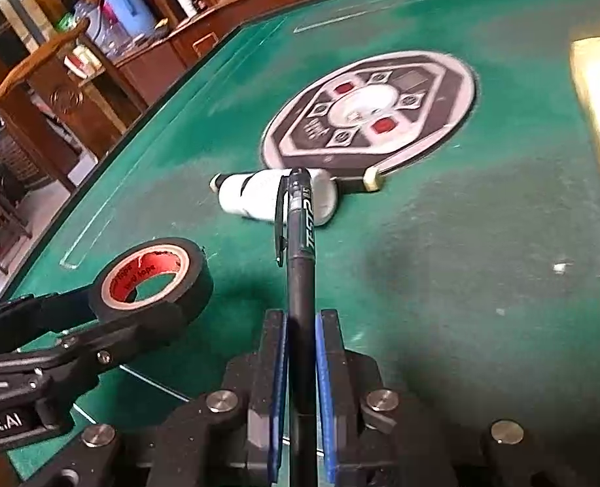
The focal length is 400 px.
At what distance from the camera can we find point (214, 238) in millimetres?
301

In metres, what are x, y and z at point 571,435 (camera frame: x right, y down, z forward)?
(0.104, 0.077, 0.117)

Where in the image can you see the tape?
(151,282)

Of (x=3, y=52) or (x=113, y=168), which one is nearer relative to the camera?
(x=113, y=168)

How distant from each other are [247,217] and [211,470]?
0.243m

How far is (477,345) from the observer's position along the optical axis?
16.2 centimetres

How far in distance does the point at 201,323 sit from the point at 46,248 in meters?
0.349

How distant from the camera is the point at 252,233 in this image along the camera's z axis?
0.283 metres

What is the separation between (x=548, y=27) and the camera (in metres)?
0.292

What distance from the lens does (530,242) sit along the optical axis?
7.09 inches

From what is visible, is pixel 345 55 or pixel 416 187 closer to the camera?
pixel 416 187

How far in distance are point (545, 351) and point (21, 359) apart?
0.203m

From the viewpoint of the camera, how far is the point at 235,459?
0.228 ft

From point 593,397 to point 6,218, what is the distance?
3639 millimetres

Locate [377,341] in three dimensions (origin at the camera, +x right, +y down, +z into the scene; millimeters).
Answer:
(37, 47, 187)

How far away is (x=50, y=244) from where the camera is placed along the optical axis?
0.464 metres

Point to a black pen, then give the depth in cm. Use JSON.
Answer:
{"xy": [301, 298], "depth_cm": 12.3}

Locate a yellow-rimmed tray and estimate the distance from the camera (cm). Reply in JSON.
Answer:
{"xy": [592, 167], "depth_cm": 18.5}

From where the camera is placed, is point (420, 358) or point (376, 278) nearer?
point (420, 358)

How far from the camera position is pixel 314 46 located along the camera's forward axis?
1.608 feet
